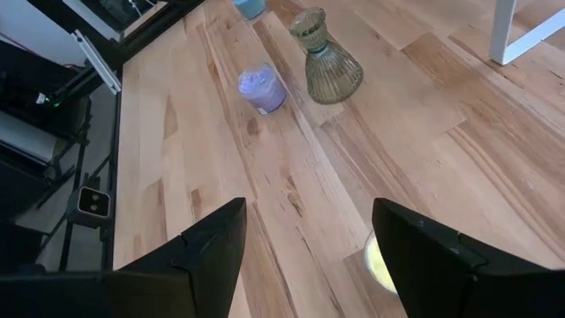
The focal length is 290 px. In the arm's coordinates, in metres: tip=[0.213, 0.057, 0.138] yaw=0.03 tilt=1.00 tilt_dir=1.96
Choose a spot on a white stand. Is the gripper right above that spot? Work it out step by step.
White stand: at (505, 52)
Spot straight below the gripper: (396, 273)
Error right in the image ≈ 0.130 m
Error up in the image ≈ 0.173 m
Image right, in the arm's axes = (cos(yaw), sin(yaw)) = (cos(0.03), sin(0.03)) = (1.000, 0.030)
Image up, in the arm's axes = (-sin(yaw), cos(yaw)) = (-0.030, 1.000)
Move = error right × image right + error up × image up = 0.130 × (1.000, 0.030) + 0.173 × (-0.030, 1.000) = (0.125, 0.177) m
Target = tip + move = (0.213, 0.057) + (0.125, 0.177) = (0.338, 0.234) m
Distance to move = √(0.125² + 0.177²) = 0.217 m
Lined up (within 0.02 m)? 0.217 ≥ 0.02, so no
